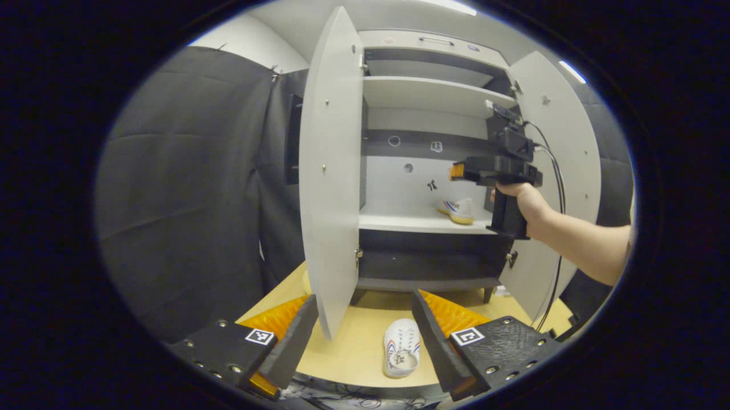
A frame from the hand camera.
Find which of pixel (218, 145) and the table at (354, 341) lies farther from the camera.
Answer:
pixel (218, 145)
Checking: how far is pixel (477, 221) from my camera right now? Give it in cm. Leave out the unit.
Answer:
47.3
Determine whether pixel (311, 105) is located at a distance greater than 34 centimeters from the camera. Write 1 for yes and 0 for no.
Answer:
0
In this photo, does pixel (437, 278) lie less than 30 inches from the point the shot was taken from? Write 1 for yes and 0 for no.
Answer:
1
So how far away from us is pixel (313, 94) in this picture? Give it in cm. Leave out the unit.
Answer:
16.1
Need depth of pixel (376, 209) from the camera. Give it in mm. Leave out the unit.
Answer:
637
